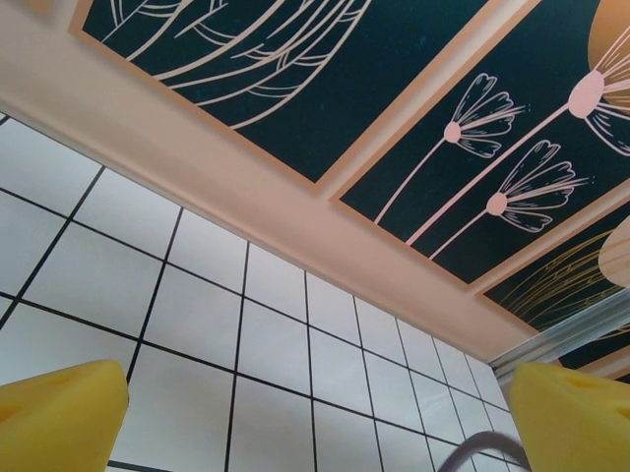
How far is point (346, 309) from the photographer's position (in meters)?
0.593

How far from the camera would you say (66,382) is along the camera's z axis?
7.9 cm

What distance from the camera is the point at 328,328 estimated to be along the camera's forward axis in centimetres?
53.7

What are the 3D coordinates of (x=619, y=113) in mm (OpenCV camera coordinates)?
(385, -157, 484)

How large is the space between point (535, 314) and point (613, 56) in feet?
1.590

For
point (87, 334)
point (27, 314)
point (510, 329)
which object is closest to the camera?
point (27, 314)

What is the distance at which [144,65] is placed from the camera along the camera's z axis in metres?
0.418

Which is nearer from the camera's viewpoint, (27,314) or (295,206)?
(27,314)

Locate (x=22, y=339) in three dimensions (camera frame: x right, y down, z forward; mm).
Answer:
(-219, 76, 290)

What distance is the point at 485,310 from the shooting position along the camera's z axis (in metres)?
0.736

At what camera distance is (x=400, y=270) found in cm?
65.0

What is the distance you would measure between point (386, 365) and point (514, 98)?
39.5 cm

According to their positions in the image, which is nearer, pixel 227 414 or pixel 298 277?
pixel 227 414

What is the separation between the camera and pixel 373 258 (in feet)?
2.057

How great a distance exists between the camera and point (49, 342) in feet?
0.984

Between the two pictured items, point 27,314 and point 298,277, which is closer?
point 27,314

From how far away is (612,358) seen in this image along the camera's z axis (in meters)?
0.714

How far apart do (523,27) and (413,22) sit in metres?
0.119

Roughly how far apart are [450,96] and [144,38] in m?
0.345

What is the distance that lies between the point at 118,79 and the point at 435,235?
0.474m

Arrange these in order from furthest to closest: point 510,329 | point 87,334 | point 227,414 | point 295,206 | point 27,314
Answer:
point 510,329
point 295,206
point 227,414
point 87,334
point 27,314

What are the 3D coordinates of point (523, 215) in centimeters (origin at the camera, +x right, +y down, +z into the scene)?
(31.9, -3.4, 58.7)

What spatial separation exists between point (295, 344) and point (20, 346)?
27.7cm
